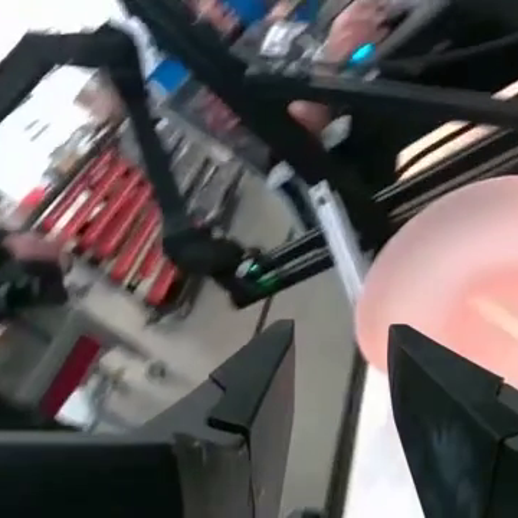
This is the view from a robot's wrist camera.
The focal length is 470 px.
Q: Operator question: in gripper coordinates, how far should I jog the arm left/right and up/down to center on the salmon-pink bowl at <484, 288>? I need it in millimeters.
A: In the end effector's frame, pointing the fingers straight at the salmon-pink bowl at <484, 288> calls for a shift of 138 millimeters to the right and 95 millimeters down.
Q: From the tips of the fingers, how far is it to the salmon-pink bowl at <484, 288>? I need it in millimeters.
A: The distance from the fingertips to the salmon-pink bowl at <484, 288> is 295 millimeters.
